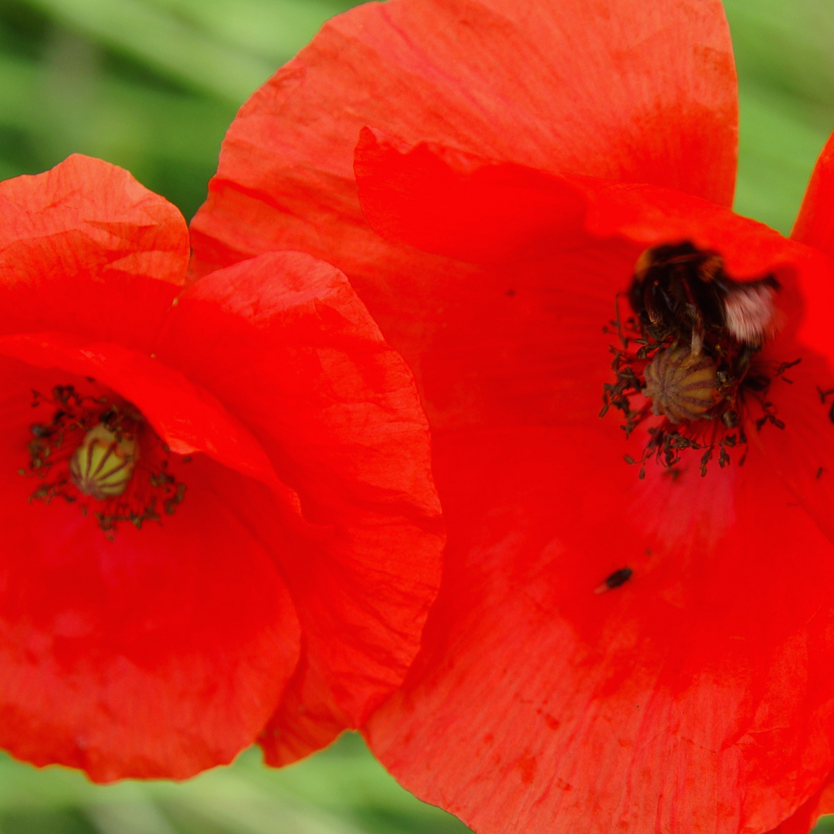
**Question:** From this vantage point, how far off is the red petal @ [336, 466]? Round it. Use a full sentence.
**Answer:** In this image, the depth of the red petal @ [336, 466] is roughly 17 centimeters.

**Question:** For the log: distance between the red petal @ [336, 466] and the yellow seed capsule @ [682, 384]? Round it. Use a full sentence.
**Answer:** The vector from the red petal @ [336, 466] to the yellow seed capsule @ [682, 384] has a length of 4 centimeters.

**Question:** Need depth of the yellow seed capsule @ [682, 384] from the camera. Round it. Use a full sentence.
**Answer:** The scene depth at the yellow seed capsule @ [682, 384] is 18 centimeters.

